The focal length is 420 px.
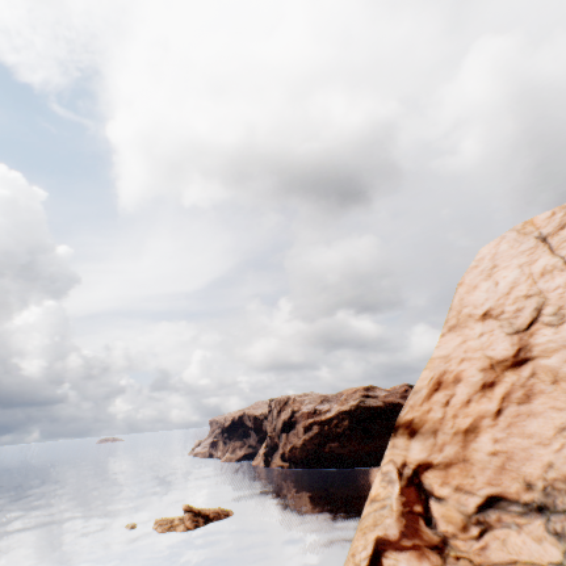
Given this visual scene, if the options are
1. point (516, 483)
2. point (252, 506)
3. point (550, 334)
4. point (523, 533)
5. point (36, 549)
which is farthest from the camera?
point (252, 506)

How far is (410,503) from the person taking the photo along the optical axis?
1231 inches

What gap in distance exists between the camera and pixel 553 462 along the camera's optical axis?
28003 millimetres

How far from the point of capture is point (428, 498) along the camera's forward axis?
32.0 meters

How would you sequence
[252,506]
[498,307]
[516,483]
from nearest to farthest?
[516,483], [498,307], [252,506]

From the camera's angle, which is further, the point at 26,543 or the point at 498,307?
the point at 26,543

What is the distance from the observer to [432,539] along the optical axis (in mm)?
29089

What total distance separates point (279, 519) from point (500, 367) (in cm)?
3192

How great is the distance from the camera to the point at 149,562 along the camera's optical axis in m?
37.1

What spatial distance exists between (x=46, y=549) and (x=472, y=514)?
43.4 metres

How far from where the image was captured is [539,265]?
119ft

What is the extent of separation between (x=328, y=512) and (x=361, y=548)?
2532 cm

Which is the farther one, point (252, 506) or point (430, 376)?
point (252, 506)

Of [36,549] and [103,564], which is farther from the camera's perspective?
[36,549]

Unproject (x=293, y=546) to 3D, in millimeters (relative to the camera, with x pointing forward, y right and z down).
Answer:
(39413, 796, 25478)

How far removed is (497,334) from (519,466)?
34.5 feet

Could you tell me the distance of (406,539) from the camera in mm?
27507

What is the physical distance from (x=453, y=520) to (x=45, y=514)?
2406 inches

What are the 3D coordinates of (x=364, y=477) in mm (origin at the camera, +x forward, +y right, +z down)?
(73117, 13645, 34066)

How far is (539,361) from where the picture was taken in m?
32.4

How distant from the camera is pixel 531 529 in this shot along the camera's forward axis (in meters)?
27.4

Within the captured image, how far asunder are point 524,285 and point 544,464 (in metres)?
14.2

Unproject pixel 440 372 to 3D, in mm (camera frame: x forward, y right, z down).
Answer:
(36912, 13107, 7793)
